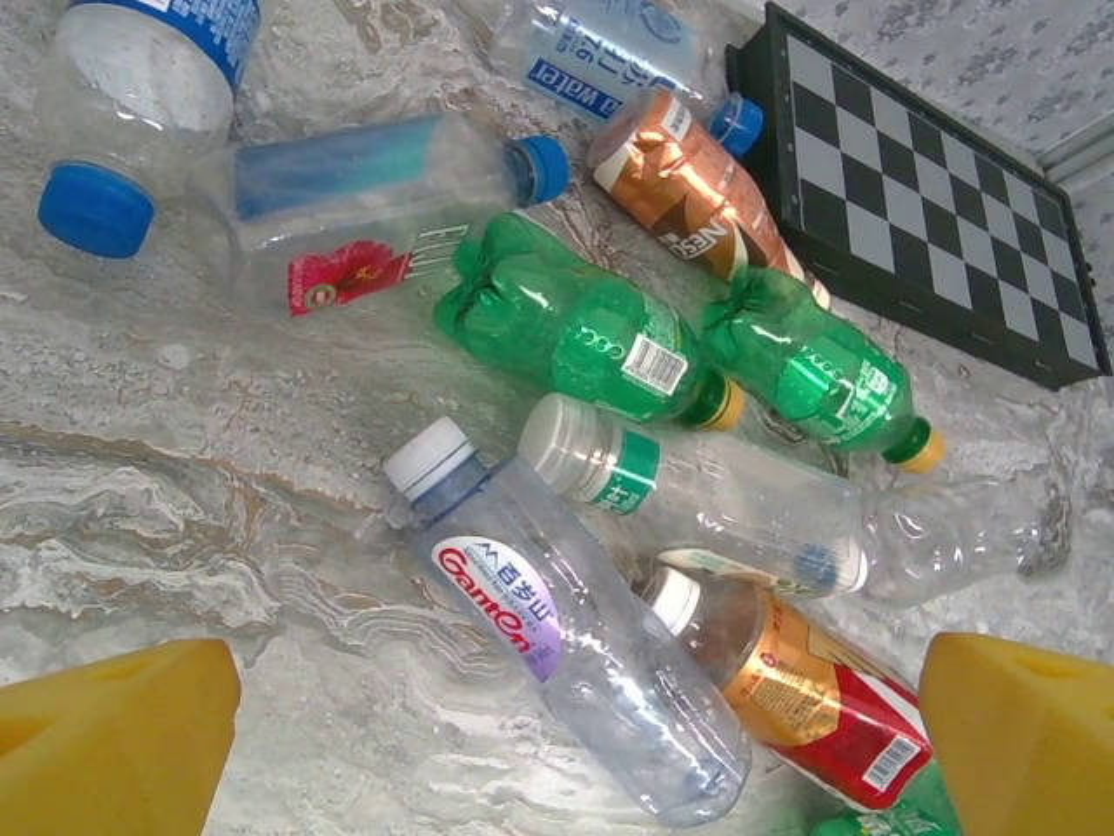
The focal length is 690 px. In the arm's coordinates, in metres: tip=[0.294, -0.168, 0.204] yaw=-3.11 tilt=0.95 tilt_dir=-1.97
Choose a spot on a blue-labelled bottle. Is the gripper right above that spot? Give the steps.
Blue-labelled bottle: pixel (496, 539)
Going straight down, the gripper lands at: (317, 686)
Offset right in the image ≈ 0.045 m
Offset up in the image ≈ 0.049 m
Image right, in the arm's axes = (cos(yaw), sin(yaw)) = (cos(-3.11), sin(-3.11)) = (-1.000, -0.032)
Image up, in the arm's axes = (-sin(yaw), cos(yaw)) = (0.032, -1.000)
Move = offset right · image right + offset up · image up = 0.045 · (-1.000, -0.032) + 0.049 · (0.032, -1.000) = (-0.043, -0.050) m
Target = tip + move = (0.294, -0.168) + (-0.043, -0.050) = (0.251, -0.218) m
Length of the move = √((-0.043)² + (-0.050)²) = 0.066 m
Lined up (within 0.02 m)? 0.066 ≥ 0.02, so no
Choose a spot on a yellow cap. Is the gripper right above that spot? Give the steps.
Yellow cap: pixel (926, 460)
Going straight down, the gripper lands at: (317, 686)
Offset right in the image ≈ 0.314 m
Offset up in the image ≈ 0.122 m
Image right, in the arm's axes = (cos(yaw), sin(yaw)) = (cos(-3.11), sin(-3.11)) = (-1.000, -0.032)
Image up, in the arm's axes = (-sin(yaw), cos(yaw)) = (0.032, -1.000)
Move = offset right · image right + offset up · image up = 0.314 · (-1.000, -0.032) + 0.122 · (0.032, -1.000) = (-0.310, -0.132) m
Target = tip + move = (0.294, -0.168) + (-0.310, -0.132) = (-0.016, -0.300) m
Length of the move = √((-0.310)² + (-0.132)²) = 0.337 m
Lined up (within 0.02 m)? 0.337 ≥ 0.02, so no
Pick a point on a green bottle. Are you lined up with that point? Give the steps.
Green bottle: pixel (540, 314)
Going straight down, the gripper lands at: (317, 686)
Offset right in the image ≈ 0.055 m
Offset up in the image ≈ 0.135 m
Image right, in the arm's axes = (cos(yaw), sin(yaw)) = (cos(-3.11), sin(-3.11)) = (-1.000, -0.032)
Image up, in the arm's axes = (-sin(yaw), cos(yaw)) = (0.032, -1.000)
Move = offset right · image right + offset up · image up = 0.055 · (-1.000, -0.032) + 0.135 · (0.032, -1.000) = (-0.051, -0.137) m
Target = tip + move = (0.294, -0.168) + (-0.051, -0.137) = (0.243, -0.305) m
Length of the move = √((-0.051)² + (-0.137)²) = 0.146 m
Lined up (within 0.02 m)? 0.146 ≥ 0.02, so no
